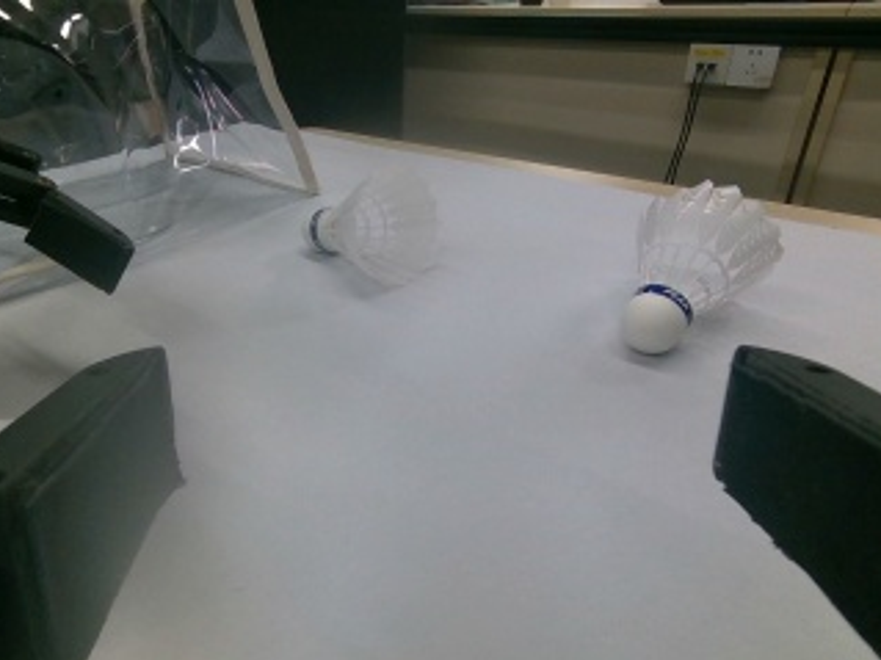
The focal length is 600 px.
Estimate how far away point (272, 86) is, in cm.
40.1
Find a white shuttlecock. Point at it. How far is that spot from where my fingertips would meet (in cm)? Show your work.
Where the fingertips would meet: at (439, 365), depth ≈ 11.2 cm
White shuttlecock: at (708, 236), depth ≈ 25.7 cm
Forward = object depth - fingertip depth = 25.7 - 11.2 = 14.5 cm
Right of the fingertips ≈ 12.7 cm
Down from the fingertips ≈ -4.7 cm
Total distance = √(forward² + right² + down²) = √(14.5² + 12.7² + (-4.7)²) = 19.8 cm
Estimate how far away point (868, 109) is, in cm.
118.2
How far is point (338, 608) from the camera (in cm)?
15.7
